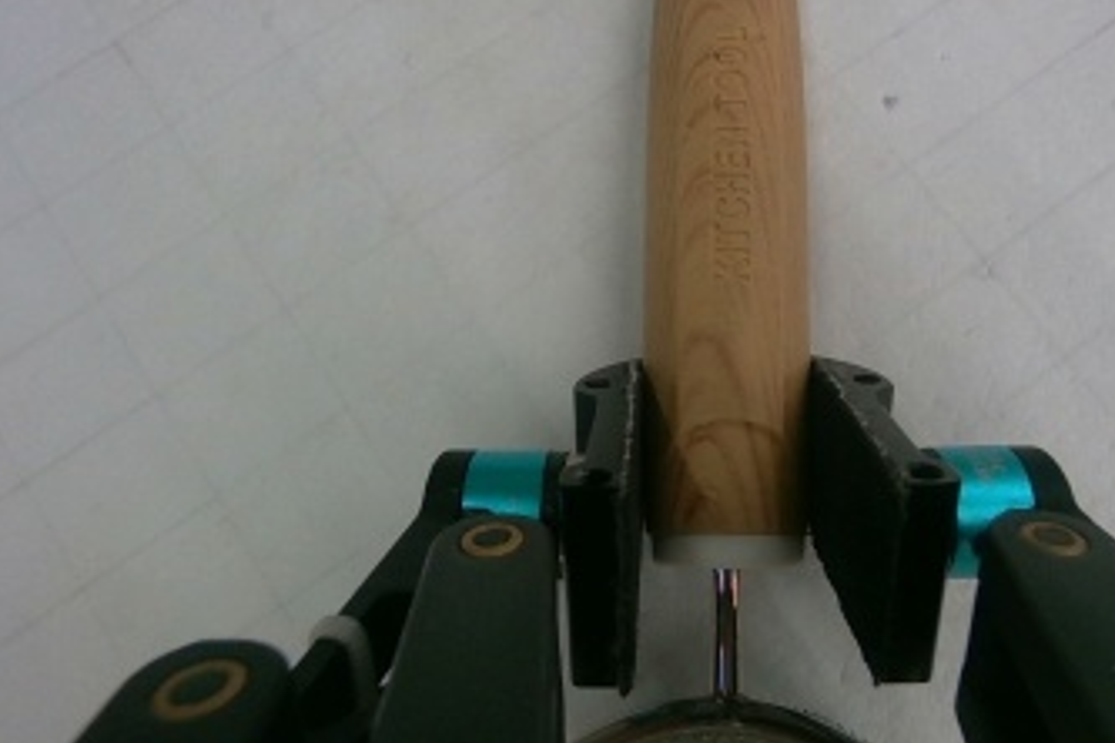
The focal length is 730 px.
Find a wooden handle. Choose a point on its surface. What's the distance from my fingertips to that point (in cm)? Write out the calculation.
Where the fingertips would meet: at (706, 436), depth ≈ 11.2 cm
Wooden handle: at (724, 262), depth ≈ 9.0 cm
Forward = object depth - fingertip depth = 9.0 - 11.2 = -2.2 cm
Right of the fingertips ≈ 0.1 cm
Down from the fingertips ≈ -2.3 cm
Straight-line distance = sqrt(forward^2 + right^2 + down^2) = sqrt((-2.2)^2 + 0.1^2 + (-2.3)^2) = 3.2 cm
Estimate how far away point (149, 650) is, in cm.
11.0
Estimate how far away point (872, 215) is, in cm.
11.9
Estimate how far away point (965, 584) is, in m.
0.096
